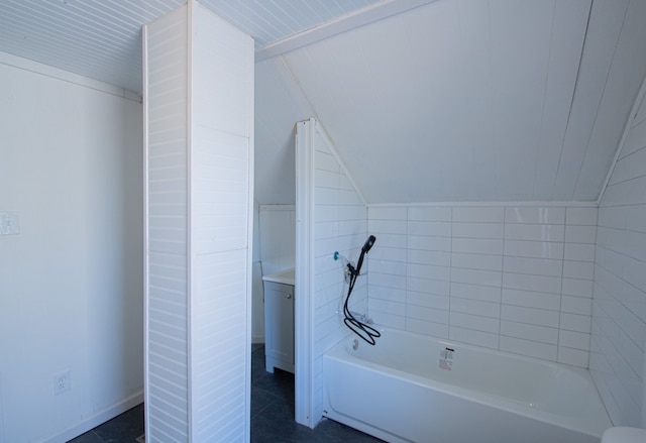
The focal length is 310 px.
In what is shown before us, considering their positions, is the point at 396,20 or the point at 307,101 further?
the point at 307,101

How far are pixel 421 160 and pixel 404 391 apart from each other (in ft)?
4.61

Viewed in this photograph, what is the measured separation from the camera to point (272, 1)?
1224 millimetres

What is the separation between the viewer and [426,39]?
1.37 meters

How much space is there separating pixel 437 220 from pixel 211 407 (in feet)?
6.14

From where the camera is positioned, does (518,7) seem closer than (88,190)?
Yes

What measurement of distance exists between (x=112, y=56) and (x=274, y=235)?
2.00 metres

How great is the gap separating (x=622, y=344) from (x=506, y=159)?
1.04 meters

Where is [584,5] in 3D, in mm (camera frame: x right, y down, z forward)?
(951, -784, 1124)

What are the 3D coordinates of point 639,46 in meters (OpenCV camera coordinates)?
(1.19, -0.66, 1.17)

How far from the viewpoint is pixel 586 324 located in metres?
1.94

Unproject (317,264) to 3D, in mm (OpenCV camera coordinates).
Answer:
(-37, 286, 2037)

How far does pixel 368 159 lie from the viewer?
2.13m

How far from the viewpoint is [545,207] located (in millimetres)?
2012

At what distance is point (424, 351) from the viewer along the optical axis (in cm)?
241

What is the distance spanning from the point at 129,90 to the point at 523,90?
7.70 ft

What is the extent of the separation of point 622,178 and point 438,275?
47.6 inches

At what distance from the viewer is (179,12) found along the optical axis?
1.26 meters

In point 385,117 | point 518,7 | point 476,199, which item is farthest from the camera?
point 476,199

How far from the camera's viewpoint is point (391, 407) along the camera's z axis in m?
1.87

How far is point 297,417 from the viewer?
2.07m

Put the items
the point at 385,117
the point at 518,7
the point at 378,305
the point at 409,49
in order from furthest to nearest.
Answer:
the point at 378,305 > the point at 385,117 > the point at 409,49 > the point at 518,7

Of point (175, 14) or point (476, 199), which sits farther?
point (476, 199)
